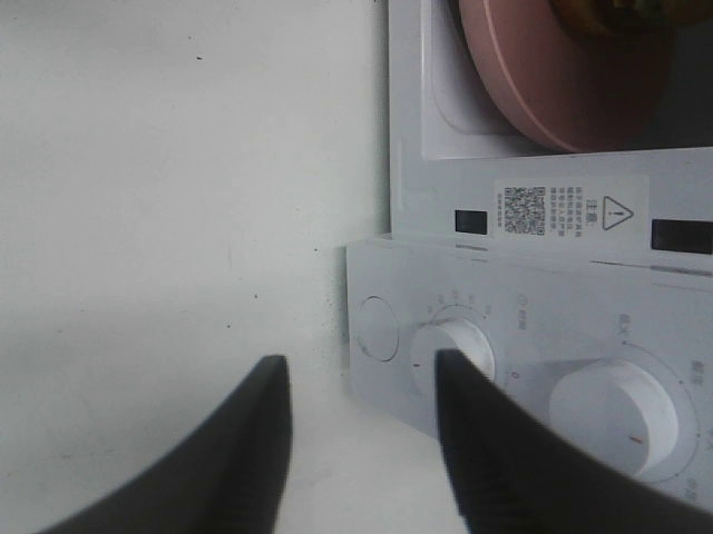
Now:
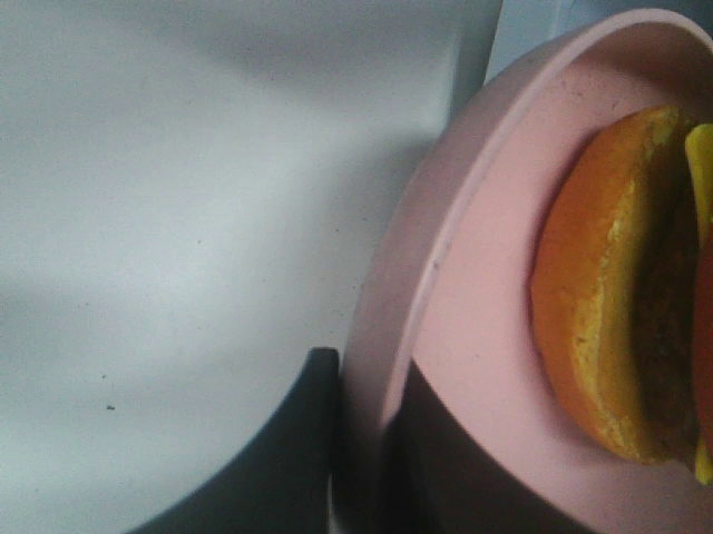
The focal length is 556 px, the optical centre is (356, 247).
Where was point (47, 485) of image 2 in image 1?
[171, 72]
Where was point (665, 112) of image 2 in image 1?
out of view
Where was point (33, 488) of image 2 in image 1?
[164, 72]
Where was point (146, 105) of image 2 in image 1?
out of view
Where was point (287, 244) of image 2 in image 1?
out of view
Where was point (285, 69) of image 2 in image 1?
out of view
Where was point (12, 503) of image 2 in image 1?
[155, 79]
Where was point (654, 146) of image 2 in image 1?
out of view
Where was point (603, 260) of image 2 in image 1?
out of view
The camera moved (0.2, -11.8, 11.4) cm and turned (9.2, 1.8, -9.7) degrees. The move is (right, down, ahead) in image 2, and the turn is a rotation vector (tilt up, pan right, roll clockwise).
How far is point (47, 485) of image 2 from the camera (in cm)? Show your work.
Same point in image 1: (171, 72)
Lens distortion: small
Corrected for the turn = (171, 72) rotated by (-9.2, -1.8, 9.7) degrees = (183, 136)
Disparity in y = 136 - 485 = -349 px
Pixels from centre = 136 - 247 = -111 px
Depth = (focal length · move down - pixels from centre · move ahead) / disparity = (556 · (-11.8) - (-111) · 11.4) / (-349) = (-6560.8 - (-1265.4)) / (-349) = -5295.4 / (-349) = 15.2 cm
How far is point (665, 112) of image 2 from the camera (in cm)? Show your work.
Same point in image 1: out of view, so can't triangulate
Depth ≈ 14.9 cm
